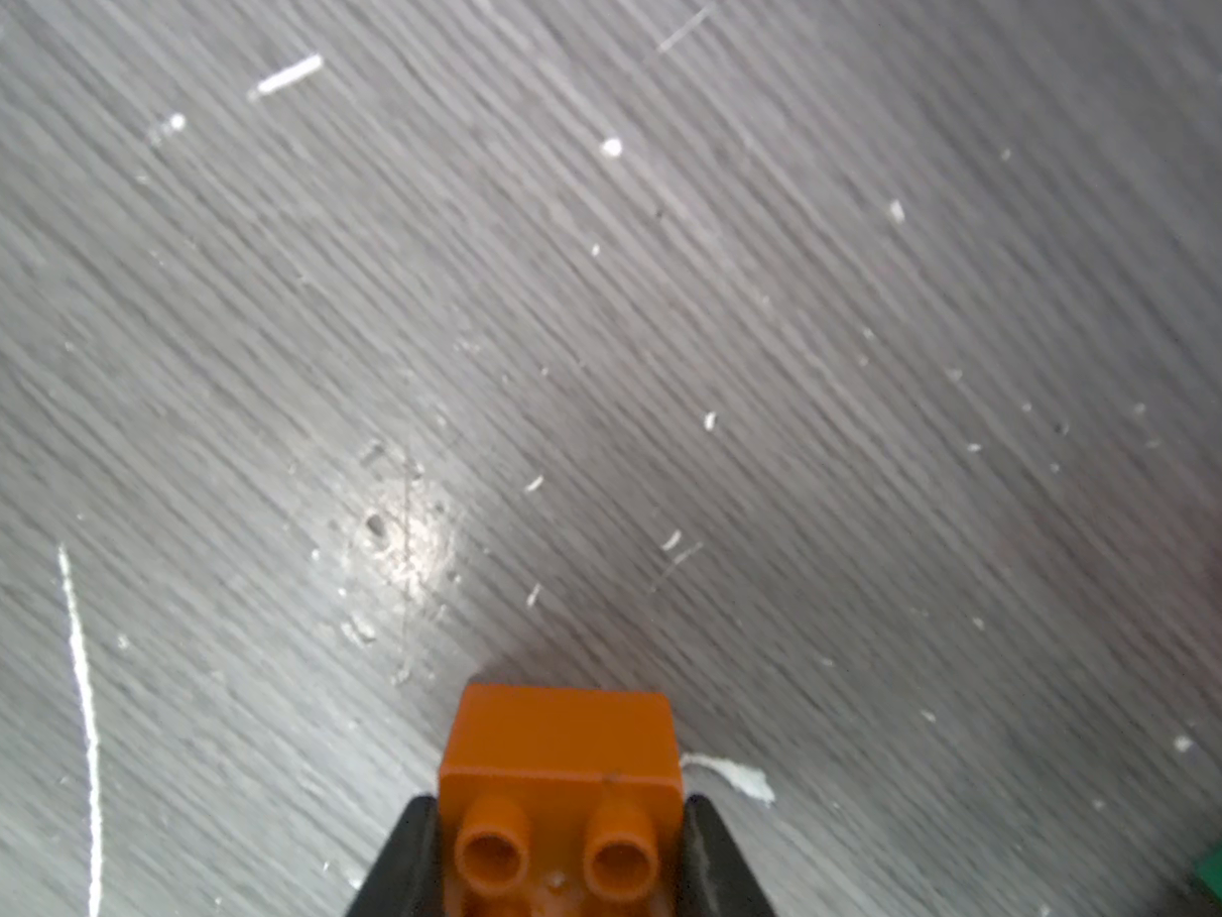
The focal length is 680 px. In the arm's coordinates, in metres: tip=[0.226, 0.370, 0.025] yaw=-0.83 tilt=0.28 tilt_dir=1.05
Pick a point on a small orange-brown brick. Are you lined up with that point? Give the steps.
Small orange-brown brick: at (564, 751)
Where the gripper would land: (571, 828)
Error right in the image ≈ -0.001 m
Error up in the image ≈ 0.015 m
Image right, in the arm's axes = (cos(yaw), sin(yaw)) = (cos(-0.83), sin(-0.83)) = (0.675, -0.738)
Image up, in the arm's axes = (-sin(yaw), cos(yaw)) = (0.738, 0.675)
Move = error right × image right + error up × image up = -0.001 × (0.675, -0.738) + 0.015 × (0.738, 0.675) = (0.010, 0.011) m
Target = tip + move = (0.226, 0.370) + (0.010, 0.011) = (0.236, 0.381) m
Distance to move = √(0.010² + 0.011²) = 0.015 m
Lined up (within 0.02 m)? 0.015 < 0.02, so yes
